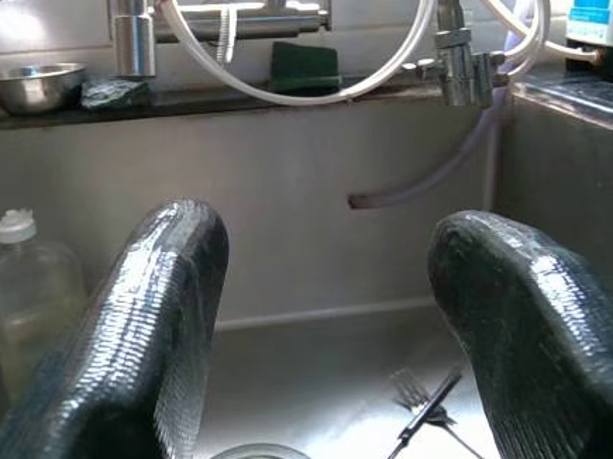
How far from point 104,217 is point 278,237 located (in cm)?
15.8

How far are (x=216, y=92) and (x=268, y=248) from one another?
152mm

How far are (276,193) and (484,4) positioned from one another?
24.0 cm

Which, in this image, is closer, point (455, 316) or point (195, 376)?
point (195, 376)

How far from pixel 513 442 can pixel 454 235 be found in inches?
1.25

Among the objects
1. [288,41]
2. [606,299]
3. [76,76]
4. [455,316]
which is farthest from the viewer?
[288,41]

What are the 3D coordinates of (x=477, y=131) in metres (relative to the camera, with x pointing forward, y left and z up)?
(0.512, -0.156, 0.090)

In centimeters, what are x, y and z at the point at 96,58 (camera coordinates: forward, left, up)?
(49.6, 19.0, 15.5)

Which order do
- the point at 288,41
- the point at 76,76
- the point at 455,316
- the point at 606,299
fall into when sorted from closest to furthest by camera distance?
the point at 606,299 → the point at 455,316 → the point at 76,76 → the point at 288,41

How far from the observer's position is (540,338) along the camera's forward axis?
0.223 feet

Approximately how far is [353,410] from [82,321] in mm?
427

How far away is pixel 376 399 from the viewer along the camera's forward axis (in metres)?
0.47

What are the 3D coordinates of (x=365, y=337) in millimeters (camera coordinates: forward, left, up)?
(543, -56, -101)

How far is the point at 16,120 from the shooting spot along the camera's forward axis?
457mm

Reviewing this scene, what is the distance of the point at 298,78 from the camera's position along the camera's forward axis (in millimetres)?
498

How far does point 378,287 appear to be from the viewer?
0.57 m

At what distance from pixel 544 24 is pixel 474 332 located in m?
0.39

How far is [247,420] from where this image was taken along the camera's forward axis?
1.507ft

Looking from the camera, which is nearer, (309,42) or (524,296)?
(524,296)

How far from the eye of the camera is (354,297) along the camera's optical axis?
0.57 meters

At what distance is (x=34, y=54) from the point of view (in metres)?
0.49

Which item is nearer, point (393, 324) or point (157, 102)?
point (157, 102)

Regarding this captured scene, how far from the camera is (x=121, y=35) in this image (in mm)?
287
